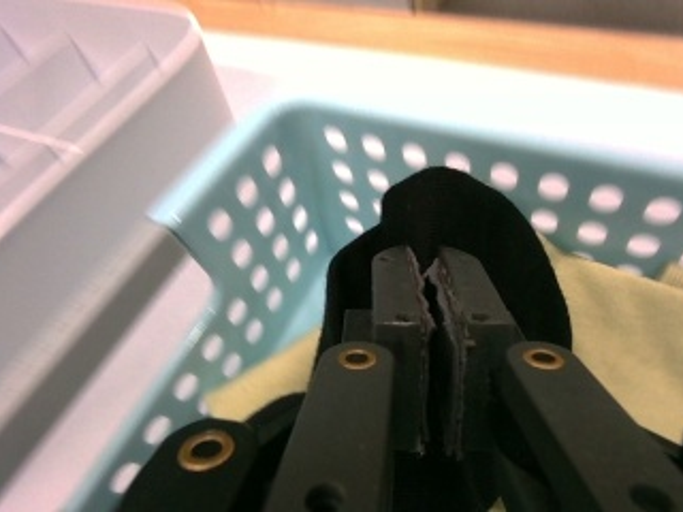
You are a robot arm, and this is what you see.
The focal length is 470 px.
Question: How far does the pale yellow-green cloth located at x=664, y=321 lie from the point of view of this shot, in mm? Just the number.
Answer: 137

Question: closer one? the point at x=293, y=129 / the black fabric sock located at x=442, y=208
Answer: black fabric sock located at x=442, y=208

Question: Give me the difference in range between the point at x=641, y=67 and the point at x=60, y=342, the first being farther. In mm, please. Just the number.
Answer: 167

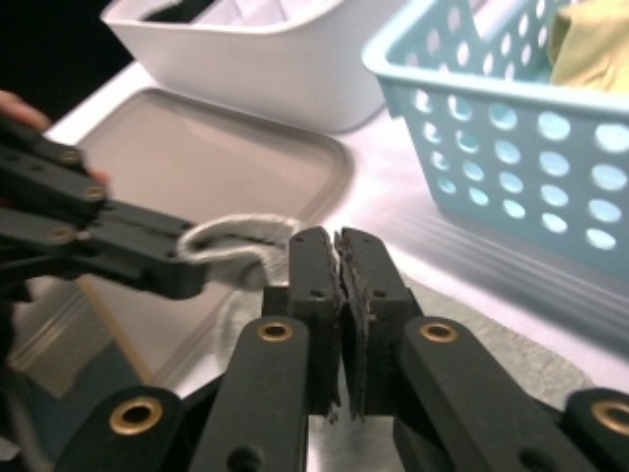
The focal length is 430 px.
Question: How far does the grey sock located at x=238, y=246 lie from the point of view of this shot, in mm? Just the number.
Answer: 143

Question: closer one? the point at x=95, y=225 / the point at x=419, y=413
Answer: point at x=419, y=413

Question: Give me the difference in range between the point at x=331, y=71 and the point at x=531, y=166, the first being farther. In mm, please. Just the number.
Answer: 92

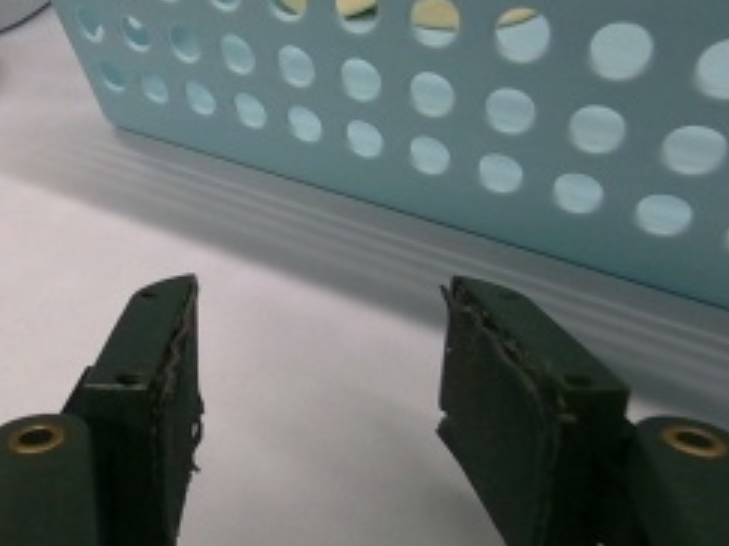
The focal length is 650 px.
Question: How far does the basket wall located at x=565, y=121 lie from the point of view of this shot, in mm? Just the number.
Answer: 121

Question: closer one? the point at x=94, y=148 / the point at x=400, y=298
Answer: point at x=400, y=298

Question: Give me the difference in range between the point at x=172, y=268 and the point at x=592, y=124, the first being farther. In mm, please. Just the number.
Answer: 34

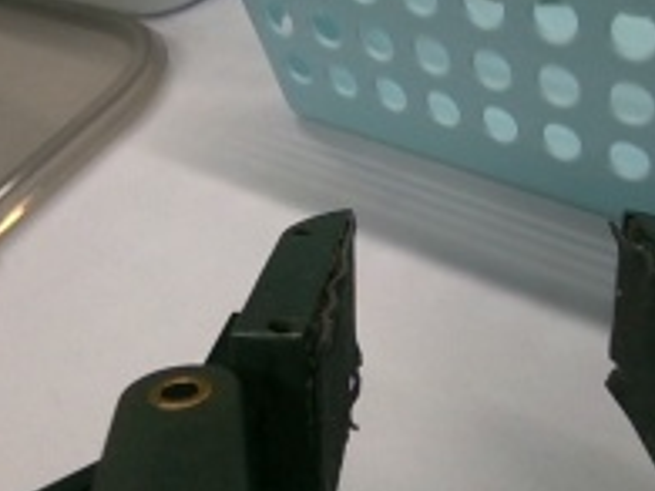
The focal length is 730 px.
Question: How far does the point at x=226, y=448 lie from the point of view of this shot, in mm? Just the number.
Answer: 63

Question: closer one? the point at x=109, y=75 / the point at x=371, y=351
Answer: point at x=371, y=351

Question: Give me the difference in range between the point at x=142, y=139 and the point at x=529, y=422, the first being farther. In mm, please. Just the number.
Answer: 91

